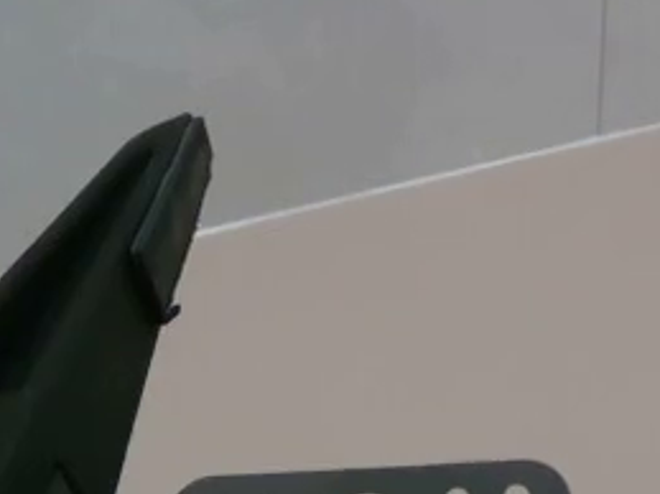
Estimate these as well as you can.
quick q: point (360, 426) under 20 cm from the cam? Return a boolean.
false
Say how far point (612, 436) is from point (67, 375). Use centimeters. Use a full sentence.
The straight-line distance between point (612, 436) and point (67, 375) is 43.3 cm.
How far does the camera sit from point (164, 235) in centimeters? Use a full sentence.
The distance from the camera to point (164, 235) is 11.3 cm.
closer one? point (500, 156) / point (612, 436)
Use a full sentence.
Looking at point (500, 156) and point (612, 436), what sits nearer the lens is point (612, 436).
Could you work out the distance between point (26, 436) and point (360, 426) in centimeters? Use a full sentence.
Taking depth into account, point (26, 436) and point (360, 426) are 43.4 cm apart.
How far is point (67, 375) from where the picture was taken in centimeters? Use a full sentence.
Along the camera's viewing axis, point (67, 375) is 8.7 cm out.
